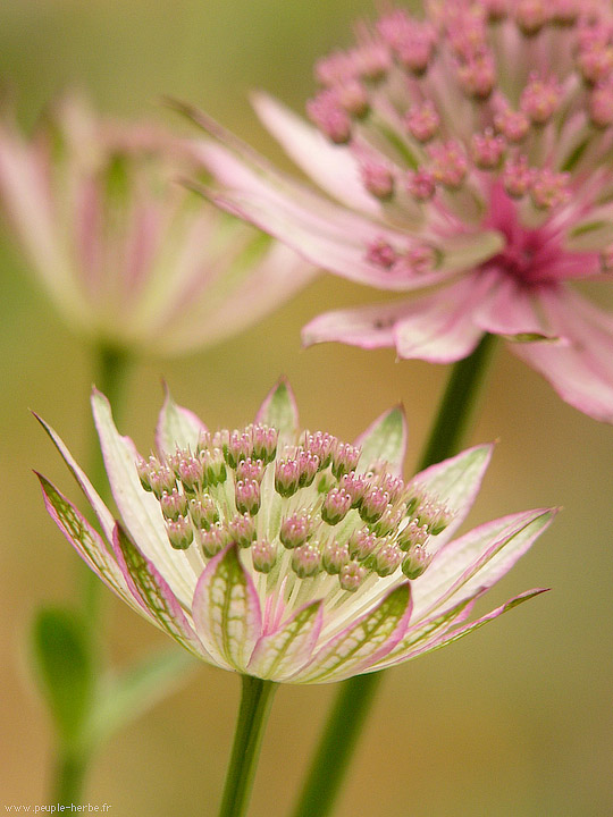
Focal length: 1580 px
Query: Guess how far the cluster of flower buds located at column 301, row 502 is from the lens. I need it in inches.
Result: Its depth is about 3.4 in.
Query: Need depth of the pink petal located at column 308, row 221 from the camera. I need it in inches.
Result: 4.4 in or so.
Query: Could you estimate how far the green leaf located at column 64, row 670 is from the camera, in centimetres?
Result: Around 10.9 cm.
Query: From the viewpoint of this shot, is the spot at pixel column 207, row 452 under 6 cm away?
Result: nope
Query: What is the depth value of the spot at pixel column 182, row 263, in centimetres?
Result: It's 12.8 cm away.
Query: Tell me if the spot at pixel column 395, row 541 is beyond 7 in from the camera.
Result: nope
